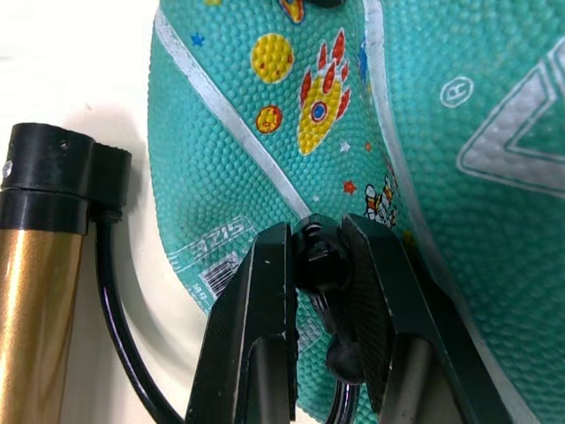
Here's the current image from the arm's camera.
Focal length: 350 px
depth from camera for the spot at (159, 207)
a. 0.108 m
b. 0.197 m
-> a. 0.108 m
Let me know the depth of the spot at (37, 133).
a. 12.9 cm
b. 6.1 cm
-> a. 12.9 cm
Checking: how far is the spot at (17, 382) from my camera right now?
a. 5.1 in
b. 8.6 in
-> a. 5.1 in
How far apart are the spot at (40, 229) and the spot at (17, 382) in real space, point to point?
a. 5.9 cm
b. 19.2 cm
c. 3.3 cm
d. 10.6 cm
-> a. 5.9 cm
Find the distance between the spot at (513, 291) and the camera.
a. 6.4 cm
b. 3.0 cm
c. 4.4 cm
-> a. 6.4 cm
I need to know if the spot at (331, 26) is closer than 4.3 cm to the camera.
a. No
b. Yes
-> a. No
